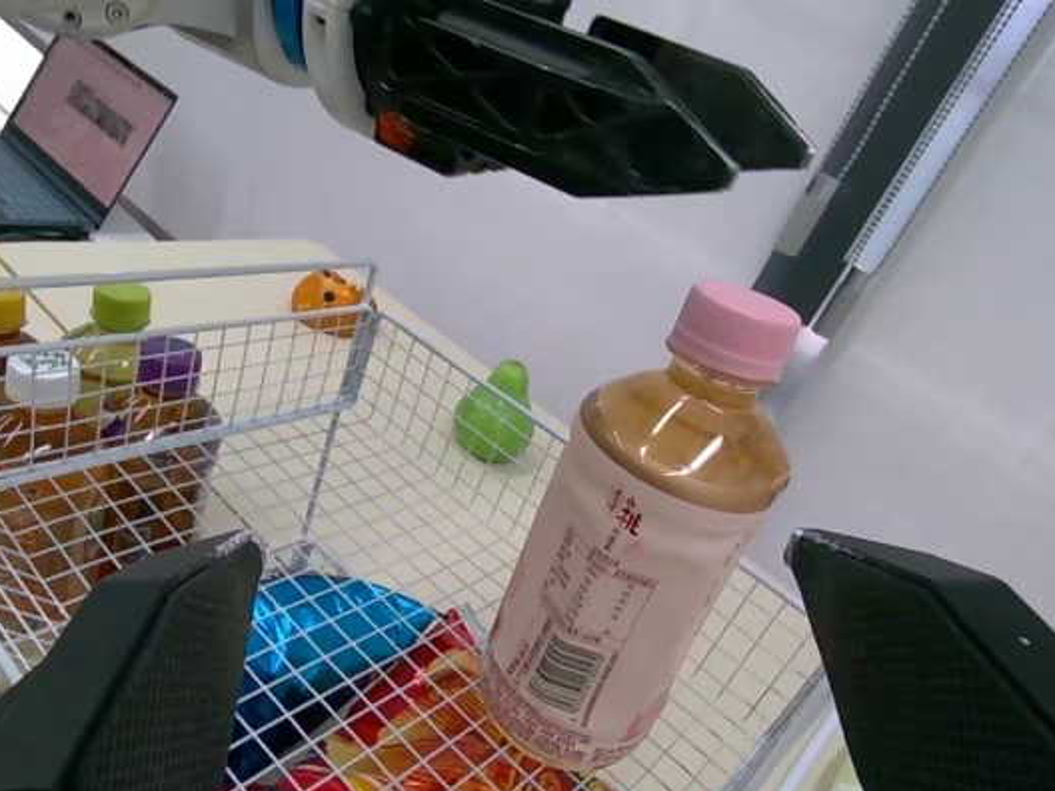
Input: Find the true width of the pink cap at pixel (x=736, y=330). I need it in cm. Digits only.
Output: 2.8
Input: Using depth, how far is the pink-capped bottle at pixel (x=674, y=468) from the pink cap at pixel (x=736, y=330)? I need it in cm. Digits only.
Output: 3.6
Input: wondering how long the pink-capped bottle at pixel (x=674, y=468) is
I need it in cm. Digits only.
Output: 14.9
